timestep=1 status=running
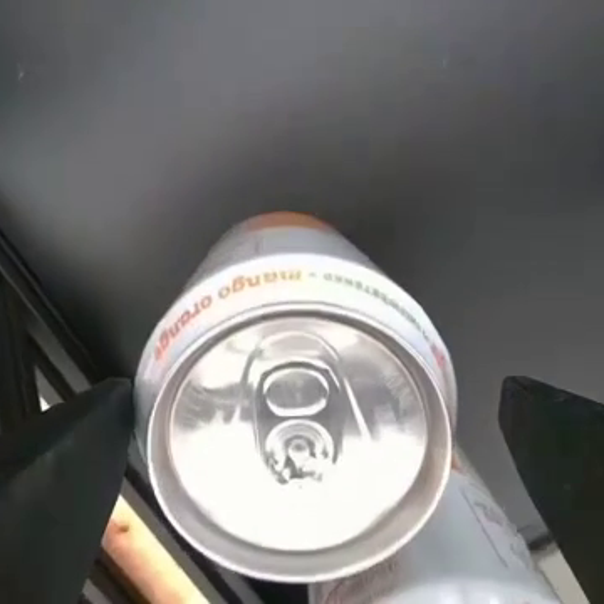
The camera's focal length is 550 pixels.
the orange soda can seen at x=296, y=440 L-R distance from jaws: left by 0.5 centimeters
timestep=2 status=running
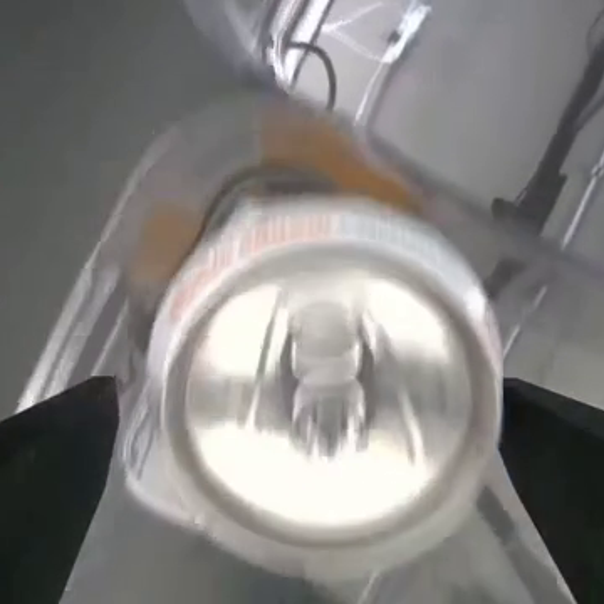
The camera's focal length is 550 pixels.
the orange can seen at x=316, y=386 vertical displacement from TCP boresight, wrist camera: up by 1.3 centimeters
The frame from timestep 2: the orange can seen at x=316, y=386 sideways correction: left by 0.2 centimeters
